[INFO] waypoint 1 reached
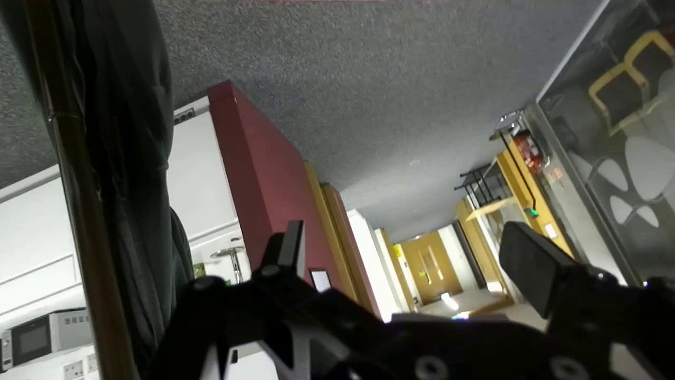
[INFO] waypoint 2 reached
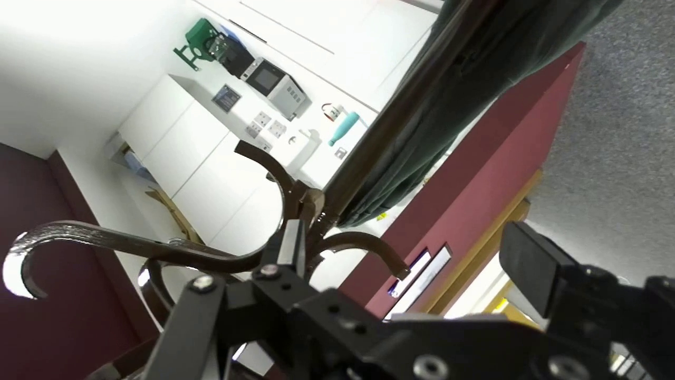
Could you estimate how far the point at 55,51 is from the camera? approximately 2.83 meters
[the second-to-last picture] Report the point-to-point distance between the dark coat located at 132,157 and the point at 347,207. approximately 5.67 meters
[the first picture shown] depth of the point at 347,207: approximately 6.24 meters
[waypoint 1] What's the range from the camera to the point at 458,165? approximately 6.06 meters
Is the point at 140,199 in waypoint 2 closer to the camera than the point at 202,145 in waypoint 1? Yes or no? no
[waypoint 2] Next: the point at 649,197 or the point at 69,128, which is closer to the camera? the point at 649,197
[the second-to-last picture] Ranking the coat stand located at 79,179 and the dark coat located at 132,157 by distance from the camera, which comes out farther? the dark coat
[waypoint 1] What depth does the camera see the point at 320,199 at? approximately 3.50 meters
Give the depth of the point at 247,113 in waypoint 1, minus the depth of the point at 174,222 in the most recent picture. -0.69 meters
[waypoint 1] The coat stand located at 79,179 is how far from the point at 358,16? approximately 1.91 meters
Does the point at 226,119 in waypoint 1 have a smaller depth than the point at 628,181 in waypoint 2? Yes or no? yes
